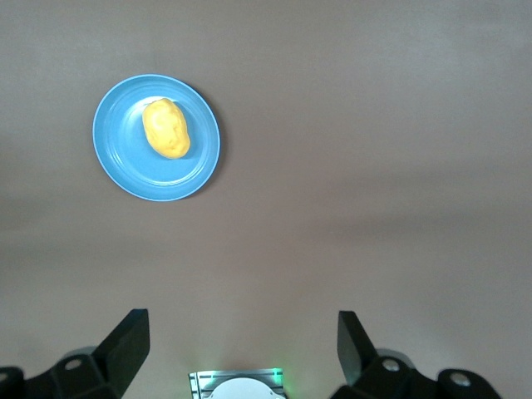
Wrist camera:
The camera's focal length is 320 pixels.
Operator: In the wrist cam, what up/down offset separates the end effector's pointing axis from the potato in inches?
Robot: Just 5.2 inches up.
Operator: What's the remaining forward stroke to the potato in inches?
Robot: Approximately 13.0 inches.
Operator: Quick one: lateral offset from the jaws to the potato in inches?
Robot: For the potato: 5.3 inches left.
